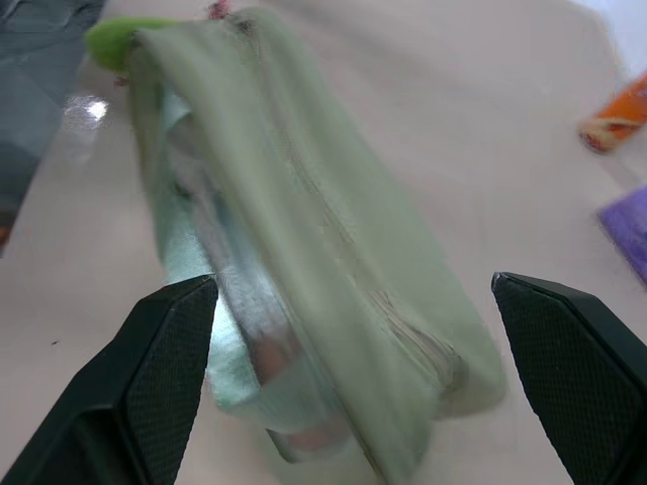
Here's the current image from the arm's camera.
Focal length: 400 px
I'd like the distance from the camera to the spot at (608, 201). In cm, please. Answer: 49 cm
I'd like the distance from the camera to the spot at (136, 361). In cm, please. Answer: 6 cm
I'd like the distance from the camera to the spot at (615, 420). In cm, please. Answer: 6 cm
